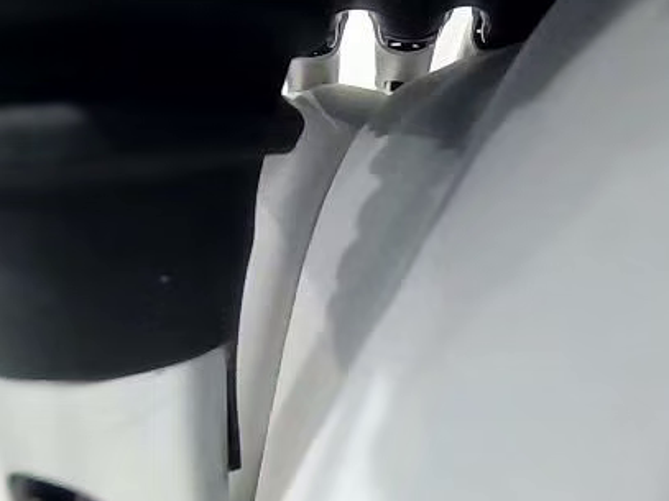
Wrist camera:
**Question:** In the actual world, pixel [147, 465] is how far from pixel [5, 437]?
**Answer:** ~1.6 centimeters

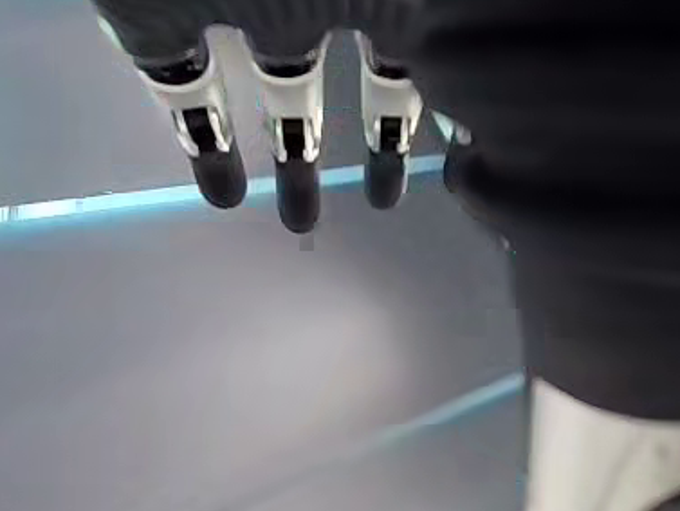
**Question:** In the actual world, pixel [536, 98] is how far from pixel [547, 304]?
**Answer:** ~2.5 centimeters

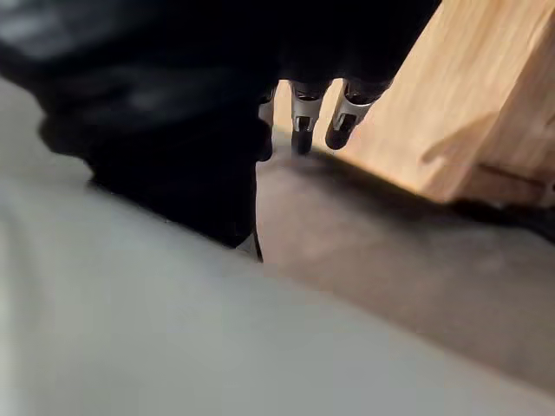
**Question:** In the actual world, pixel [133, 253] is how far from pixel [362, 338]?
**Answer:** ~5.9 centimeters

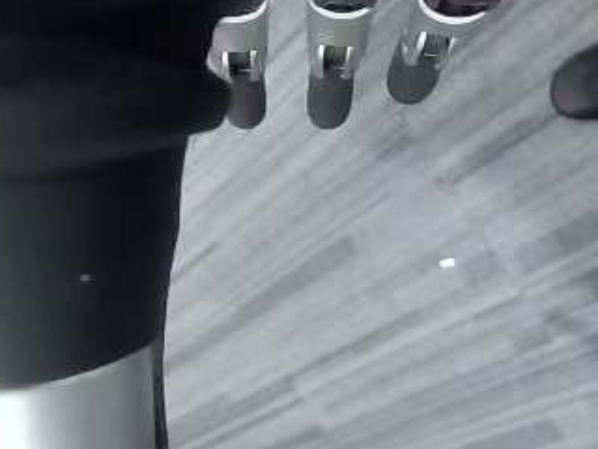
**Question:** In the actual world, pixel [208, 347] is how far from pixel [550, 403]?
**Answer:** ~48.0 centimeters

